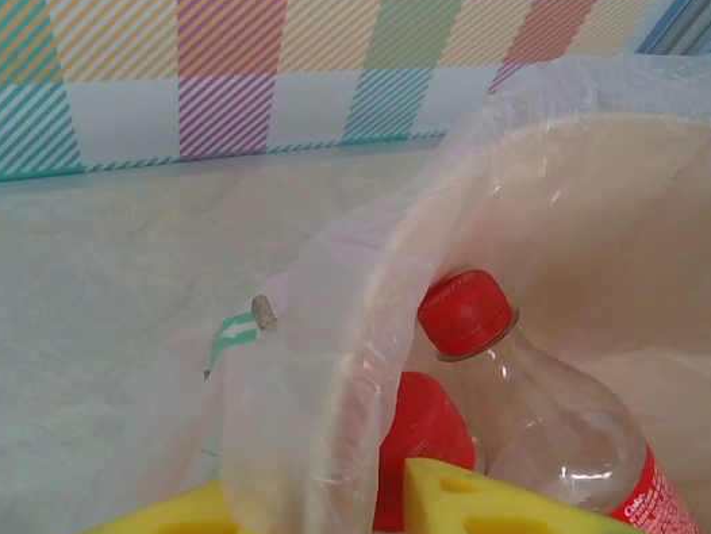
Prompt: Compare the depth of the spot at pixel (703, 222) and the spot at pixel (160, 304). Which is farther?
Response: The spot at pixel (160, 304)

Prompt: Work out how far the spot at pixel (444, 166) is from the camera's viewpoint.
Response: Around 0.121m

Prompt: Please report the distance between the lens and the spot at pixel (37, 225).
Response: Around 0.422m

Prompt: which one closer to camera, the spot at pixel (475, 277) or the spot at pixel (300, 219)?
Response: The spot at pixel (475, 277)

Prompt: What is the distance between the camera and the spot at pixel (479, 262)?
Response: Around 0.182m

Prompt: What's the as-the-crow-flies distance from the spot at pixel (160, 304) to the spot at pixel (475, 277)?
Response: Around 0.302m

